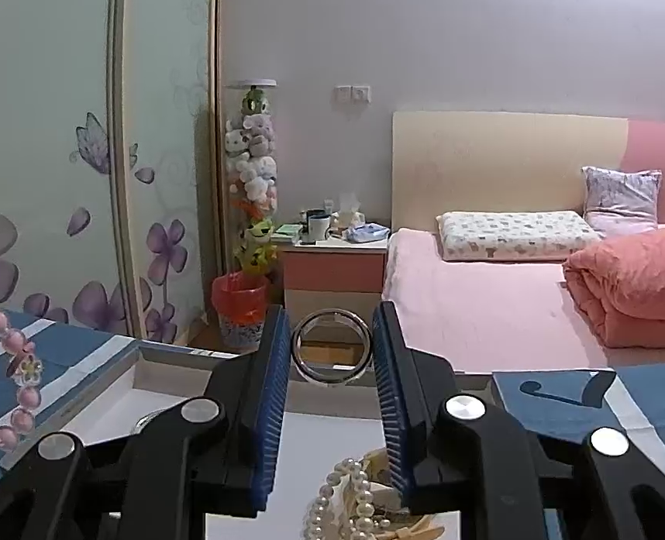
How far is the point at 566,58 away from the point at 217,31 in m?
1.754

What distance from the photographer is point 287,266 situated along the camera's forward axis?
2073mm

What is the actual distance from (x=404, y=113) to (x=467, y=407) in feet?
7.140

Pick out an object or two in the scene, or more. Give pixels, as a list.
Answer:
- round mirror (331, 337)

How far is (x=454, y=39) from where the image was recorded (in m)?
2.003

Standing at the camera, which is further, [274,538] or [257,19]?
[257,19]

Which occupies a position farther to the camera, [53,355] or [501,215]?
[501,215]

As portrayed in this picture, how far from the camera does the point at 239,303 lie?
6.689ft

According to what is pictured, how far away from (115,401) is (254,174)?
5.988 feet

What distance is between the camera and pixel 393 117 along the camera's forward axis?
2.117 meters

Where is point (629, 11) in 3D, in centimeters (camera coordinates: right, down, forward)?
(150.7, -122.8, 178.9)

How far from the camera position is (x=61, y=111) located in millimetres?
1210

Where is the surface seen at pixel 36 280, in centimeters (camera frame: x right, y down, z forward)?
(-83.5, 5.7, 117.6)

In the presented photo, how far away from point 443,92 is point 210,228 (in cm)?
131.2

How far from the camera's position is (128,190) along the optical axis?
1566 millimetres

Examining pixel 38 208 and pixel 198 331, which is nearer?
pixel 38 208

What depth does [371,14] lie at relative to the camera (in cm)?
203.1

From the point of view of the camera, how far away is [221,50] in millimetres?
2191
